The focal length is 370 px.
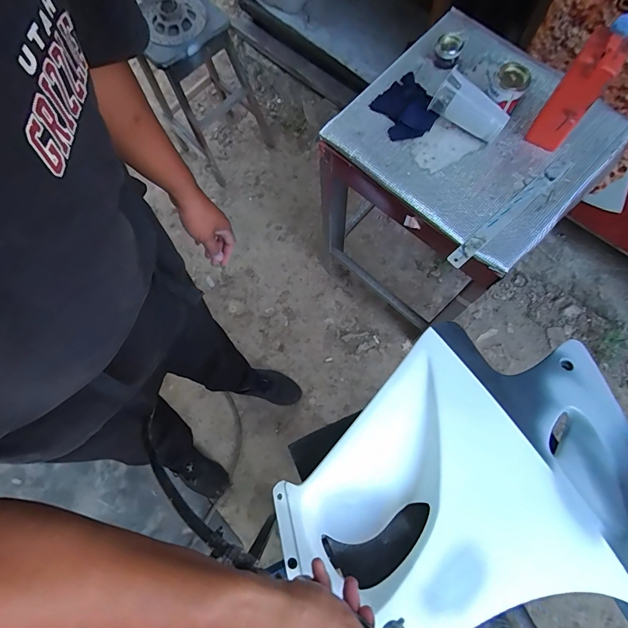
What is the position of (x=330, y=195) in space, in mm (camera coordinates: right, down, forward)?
(45, -321, 1017)

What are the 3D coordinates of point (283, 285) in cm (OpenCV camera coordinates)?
(-12.7, -11.6, 151.7)

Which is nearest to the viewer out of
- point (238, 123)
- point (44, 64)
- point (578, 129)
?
point (44, 64)

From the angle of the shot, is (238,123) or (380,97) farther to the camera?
(238,123)

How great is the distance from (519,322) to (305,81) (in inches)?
54.64

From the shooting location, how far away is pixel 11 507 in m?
0.289

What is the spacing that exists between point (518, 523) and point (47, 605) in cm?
52.3

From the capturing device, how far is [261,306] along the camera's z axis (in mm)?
1495

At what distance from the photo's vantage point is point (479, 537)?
489mm

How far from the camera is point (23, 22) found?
196 millimetres

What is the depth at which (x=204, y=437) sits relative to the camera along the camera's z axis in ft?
4.354

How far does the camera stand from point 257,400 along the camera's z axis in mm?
1377

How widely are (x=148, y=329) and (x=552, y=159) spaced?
0.827m

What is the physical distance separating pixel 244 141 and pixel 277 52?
0.419 metres

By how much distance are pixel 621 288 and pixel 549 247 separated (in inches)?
10.75

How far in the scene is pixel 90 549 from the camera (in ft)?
0.941

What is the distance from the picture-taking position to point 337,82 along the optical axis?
63.24 inches

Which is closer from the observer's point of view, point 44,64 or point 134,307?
point 44,64

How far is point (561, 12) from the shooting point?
0.831 meters

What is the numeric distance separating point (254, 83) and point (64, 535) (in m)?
2.015

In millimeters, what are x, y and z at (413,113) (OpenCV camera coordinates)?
(213, -429, 803)

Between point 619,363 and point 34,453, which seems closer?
point 34,453

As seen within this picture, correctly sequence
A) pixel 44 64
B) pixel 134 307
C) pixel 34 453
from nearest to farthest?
pixel 44 64 < pixel 134 307 < pixel 34 453
